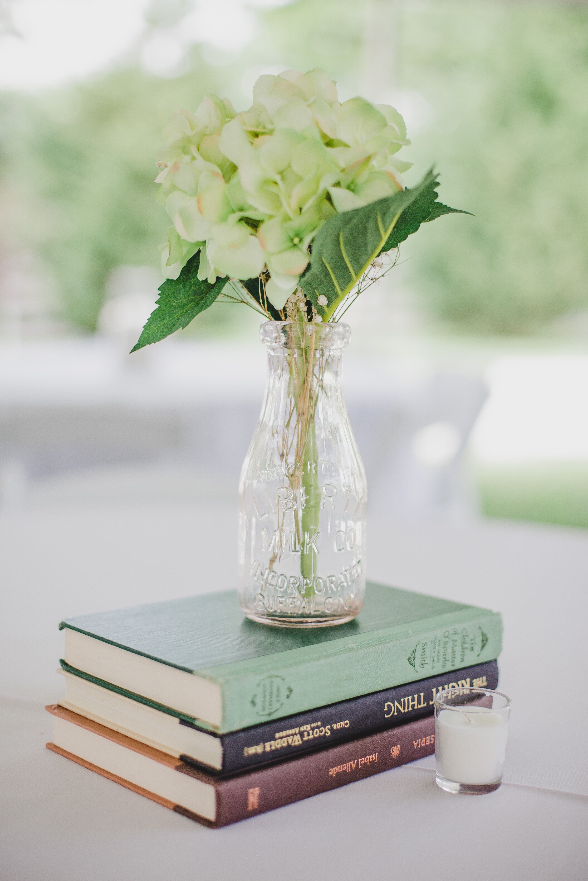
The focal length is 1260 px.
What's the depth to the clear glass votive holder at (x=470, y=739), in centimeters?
71.4 cm.
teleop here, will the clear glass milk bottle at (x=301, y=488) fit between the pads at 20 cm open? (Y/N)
Y.
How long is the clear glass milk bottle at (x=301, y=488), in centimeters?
19.0 cm.
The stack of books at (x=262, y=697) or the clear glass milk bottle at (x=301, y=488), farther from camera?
The clear glass milk bottle.
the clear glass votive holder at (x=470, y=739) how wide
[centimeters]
4.1 cm.
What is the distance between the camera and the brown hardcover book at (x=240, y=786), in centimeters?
68.1 cm.
